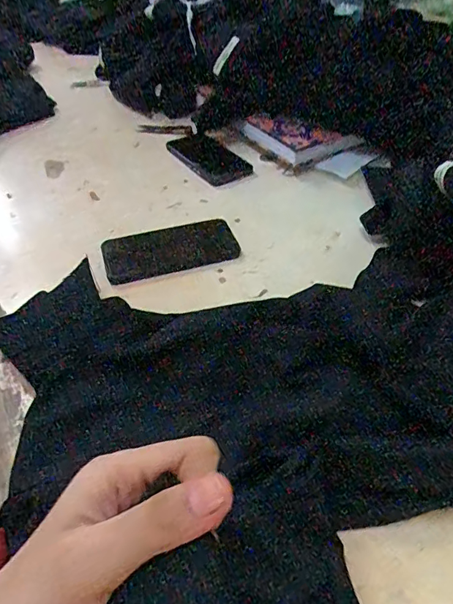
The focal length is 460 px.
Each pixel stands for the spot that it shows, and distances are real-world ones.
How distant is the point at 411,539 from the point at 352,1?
0.821 metres

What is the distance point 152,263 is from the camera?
1.816 ft

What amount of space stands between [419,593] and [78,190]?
2.046 feet

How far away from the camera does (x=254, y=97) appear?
79.8 cm

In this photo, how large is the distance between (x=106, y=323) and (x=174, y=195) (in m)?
0.292

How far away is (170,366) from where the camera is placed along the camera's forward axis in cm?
41.5

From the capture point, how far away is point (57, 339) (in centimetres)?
44.3

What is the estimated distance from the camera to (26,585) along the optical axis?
0.541ft

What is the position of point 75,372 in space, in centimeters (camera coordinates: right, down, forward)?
(-13.9, 6.5, 42.3)

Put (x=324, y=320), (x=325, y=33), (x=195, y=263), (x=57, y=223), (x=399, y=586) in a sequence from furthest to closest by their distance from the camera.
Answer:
(x=325, y=33), (x=57, y=223), (x=195, y=263), (x=324, y=320), (x=399, y=586)

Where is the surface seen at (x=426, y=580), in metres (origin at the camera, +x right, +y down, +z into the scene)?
(0.139, 0.193, 0.319)

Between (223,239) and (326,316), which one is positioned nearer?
(326,316)

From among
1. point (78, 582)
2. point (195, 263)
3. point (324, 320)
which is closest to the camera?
point (78, 582)

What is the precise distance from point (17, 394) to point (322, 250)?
38.7cm

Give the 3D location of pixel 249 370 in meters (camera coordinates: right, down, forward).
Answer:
(0.020, 0.060, 0.403)

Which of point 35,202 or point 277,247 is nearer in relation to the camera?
point 277,247

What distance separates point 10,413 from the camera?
1.385ft

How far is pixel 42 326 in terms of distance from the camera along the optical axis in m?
0.456

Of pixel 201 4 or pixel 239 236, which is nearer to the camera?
pixel 239 236

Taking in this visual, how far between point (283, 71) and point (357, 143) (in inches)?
8.01

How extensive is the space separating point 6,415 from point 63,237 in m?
0.269

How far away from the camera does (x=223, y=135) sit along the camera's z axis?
776 mm

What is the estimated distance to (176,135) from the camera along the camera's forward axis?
78.5 centimetres
